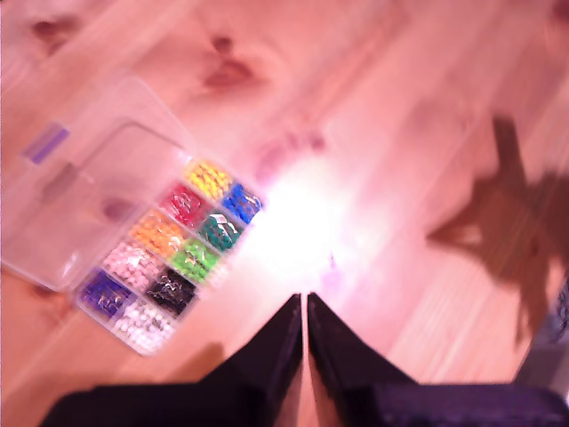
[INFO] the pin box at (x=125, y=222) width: 15.7 cm
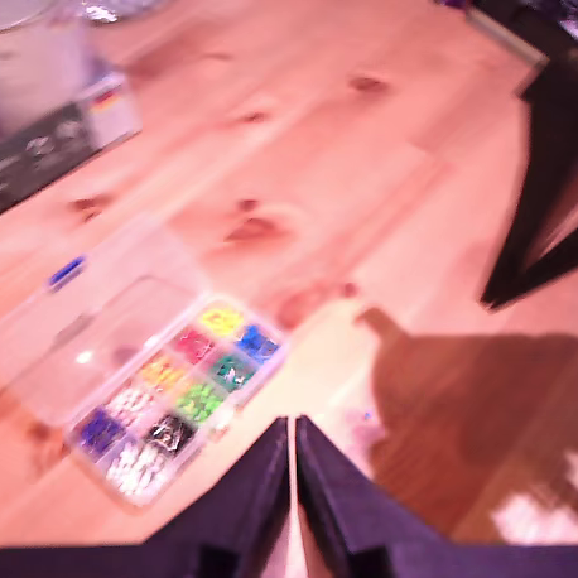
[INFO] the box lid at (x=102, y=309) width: 7.1 cm
